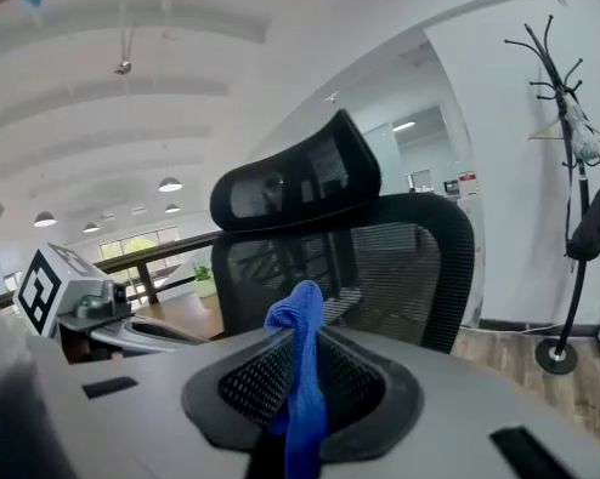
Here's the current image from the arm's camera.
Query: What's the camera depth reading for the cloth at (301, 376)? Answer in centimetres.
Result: 9.6cm
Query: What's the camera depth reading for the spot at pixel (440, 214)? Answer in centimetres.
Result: 18.3cm
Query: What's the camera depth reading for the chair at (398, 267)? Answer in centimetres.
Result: 22.3cm
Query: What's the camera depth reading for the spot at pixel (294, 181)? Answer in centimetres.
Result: 31.2cm
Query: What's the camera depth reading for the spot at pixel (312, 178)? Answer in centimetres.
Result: 28.2cm
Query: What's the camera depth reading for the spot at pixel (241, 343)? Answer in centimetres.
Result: 7.7cm
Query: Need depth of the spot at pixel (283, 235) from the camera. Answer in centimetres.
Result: 34.0cm
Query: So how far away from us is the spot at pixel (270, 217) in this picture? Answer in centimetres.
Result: 34.7cm
